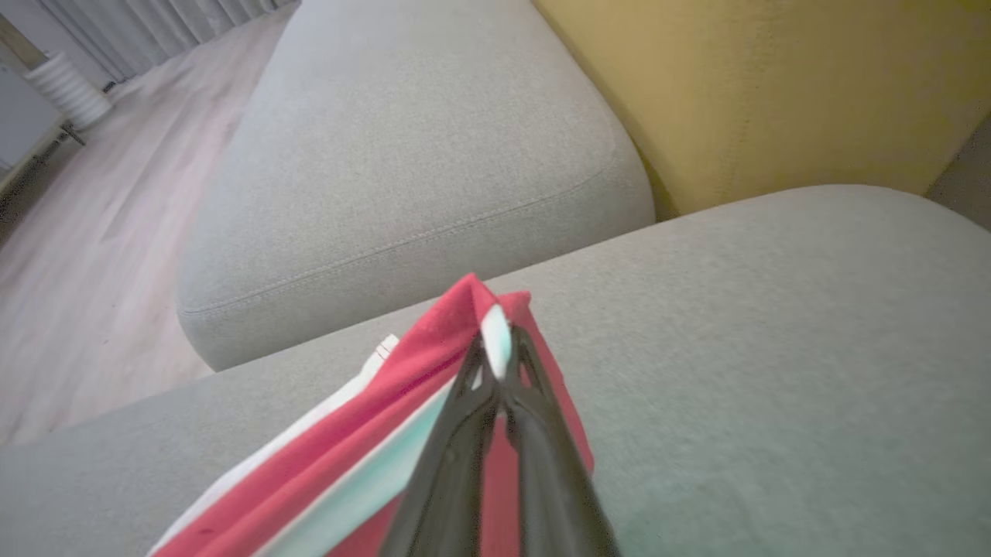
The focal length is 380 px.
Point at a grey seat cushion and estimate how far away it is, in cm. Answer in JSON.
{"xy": [431, 163], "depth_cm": 39.4}
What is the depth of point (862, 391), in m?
0.173
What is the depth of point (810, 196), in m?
0.264
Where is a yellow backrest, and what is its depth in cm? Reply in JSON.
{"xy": [776, 95], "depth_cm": 28.9}
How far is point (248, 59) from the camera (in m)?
1.991
